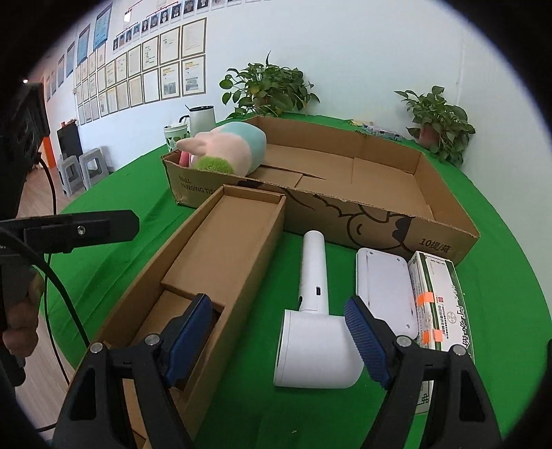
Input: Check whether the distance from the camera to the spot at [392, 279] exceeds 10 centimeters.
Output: yes
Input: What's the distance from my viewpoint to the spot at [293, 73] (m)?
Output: From the lens, the spot at [293, 73] is about 0.876 meters away.
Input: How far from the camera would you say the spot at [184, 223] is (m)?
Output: Relative to the camera, the spot at [184, 223] sits at a depth of 0.182 meters.
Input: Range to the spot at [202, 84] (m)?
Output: The camera is separated from the spot at [202, 84] by 1.106 meters.
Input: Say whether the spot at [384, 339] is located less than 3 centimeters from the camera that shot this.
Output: no
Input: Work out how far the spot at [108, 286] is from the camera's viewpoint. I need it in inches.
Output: The spot at [108, 286] sits 7.0 inches from the camera.
